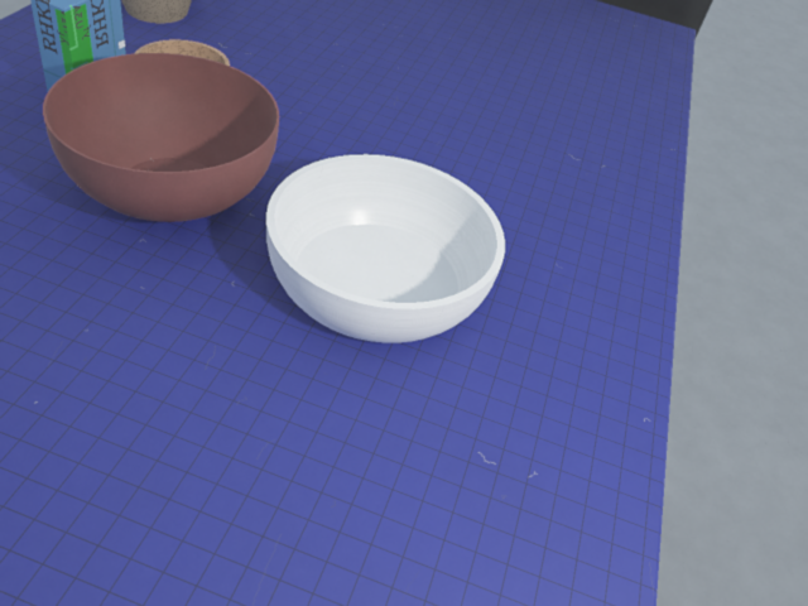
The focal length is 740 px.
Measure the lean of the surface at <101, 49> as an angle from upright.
0 deg

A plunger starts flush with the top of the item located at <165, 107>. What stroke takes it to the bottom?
6.1 centimeters

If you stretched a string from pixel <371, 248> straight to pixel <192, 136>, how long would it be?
15.5 centimeters

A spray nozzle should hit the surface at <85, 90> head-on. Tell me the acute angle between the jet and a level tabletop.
7 deg

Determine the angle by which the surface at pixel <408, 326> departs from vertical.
8 deg

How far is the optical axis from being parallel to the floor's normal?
46 deg

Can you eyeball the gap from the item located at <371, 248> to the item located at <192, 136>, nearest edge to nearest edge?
1.5 centimeters

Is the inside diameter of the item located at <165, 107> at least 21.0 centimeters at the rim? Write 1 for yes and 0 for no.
0

